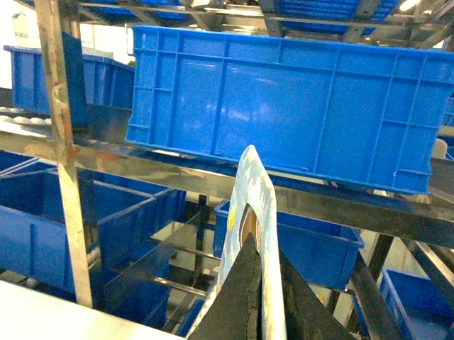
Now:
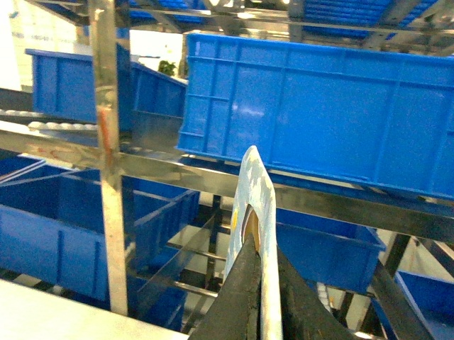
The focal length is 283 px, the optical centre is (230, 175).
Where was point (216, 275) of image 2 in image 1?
[205, 272]
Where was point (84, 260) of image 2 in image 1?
[56, 253]
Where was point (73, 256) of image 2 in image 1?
[45, 250]
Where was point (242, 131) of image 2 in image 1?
[186, 122]
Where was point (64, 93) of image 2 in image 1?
[43, 89]
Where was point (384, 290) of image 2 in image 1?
[363, 287]
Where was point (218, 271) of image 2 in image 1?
[209, 268]
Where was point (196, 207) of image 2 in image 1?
[183, 203]
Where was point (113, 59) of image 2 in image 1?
[61, 52]
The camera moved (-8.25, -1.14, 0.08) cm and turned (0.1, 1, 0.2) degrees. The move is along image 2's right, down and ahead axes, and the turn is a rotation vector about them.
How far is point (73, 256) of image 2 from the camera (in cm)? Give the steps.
Same point in image 1: (45, 250)
Lens distortion: small
Without the rotation = (45, 250) rotated by (-0.1, -1, -0.2) degrees = (38, 252)
Parallax in x = 38 - 73 = -35 px
Pixels from centre = 38 - 230 = -192 px
Depth = (focal length * move right - pixels from centre * move ahead) / parallax = (283 * (-8.25) - (-192) * 0.08) / (-35) = (-2334.75 - (-15.36)) / (-35) = -2319.39 / (-35) = 66.3 cm
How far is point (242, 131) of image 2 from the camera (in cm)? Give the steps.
Same point in image 1: (186, 122)
Lens distortion: small
Without the rotation = (186, 122) rotated by (-0.1, -1, -0.2) degrees = (181, 123)
Parallax in x = 181 - 242 = -61 px
Pixels from centre = 181 - 230 = -49 px
Depth = (focal length * move right - pixels from centre * move ahead) / parallax = (283 * (-8.25) - (-49) * 0.08) / (-61) = (-2334.75 - (-3.92)) / (-61) = -2330.83 / (-61) = 38.2 cm
